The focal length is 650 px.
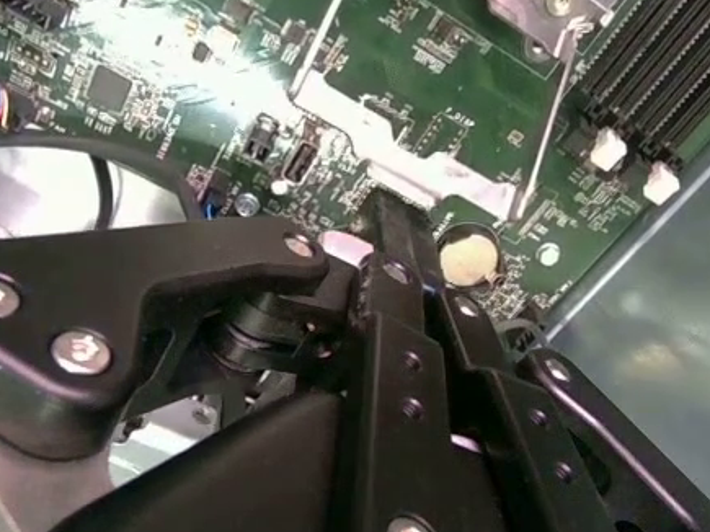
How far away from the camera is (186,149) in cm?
20.1

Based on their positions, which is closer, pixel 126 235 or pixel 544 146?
pixel 126 235

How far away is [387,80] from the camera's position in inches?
7.47

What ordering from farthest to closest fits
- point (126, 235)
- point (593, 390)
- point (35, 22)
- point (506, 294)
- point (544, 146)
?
point (506, 294) > point (544, 146) > point (35, 22) > point (593, 390) > point (126, 235)

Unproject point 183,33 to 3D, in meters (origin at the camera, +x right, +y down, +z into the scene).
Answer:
(-0.049, -0.066, 0.182)

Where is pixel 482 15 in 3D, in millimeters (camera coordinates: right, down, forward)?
(35, -70, 180)

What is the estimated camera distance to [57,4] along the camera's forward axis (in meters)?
0.178

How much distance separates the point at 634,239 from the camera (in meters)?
0.213

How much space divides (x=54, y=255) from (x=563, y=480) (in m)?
0.072

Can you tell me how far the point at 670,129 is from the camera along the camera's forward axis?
19.3cm

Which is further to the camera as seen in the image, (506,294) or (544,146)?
(506,294)

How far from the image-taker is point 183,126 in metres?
0.197

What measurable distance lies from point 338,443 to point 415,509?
16 millimetres

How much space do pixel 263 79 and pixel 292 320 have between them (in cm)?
10.4

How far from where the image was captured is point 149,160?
0.193m

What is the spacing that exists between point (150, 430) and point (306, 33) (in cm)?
11.4

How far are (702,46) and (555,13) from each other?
45mm

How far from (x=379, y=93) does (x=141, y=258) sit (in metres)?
0.121

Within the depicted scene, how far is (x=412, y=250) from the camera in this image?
14.3 centimetres

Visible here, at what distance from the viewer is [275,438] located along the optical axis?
0.076 m

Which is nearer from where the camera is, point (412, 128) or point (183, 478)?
point (183, 478)

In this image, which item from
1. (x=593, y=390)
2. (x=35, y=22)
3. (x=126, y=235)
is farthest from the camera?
(x=35, y=22)

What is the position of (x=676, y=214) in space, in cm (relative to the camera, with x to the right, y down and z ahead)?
(10.0, -1.6, 20.2)
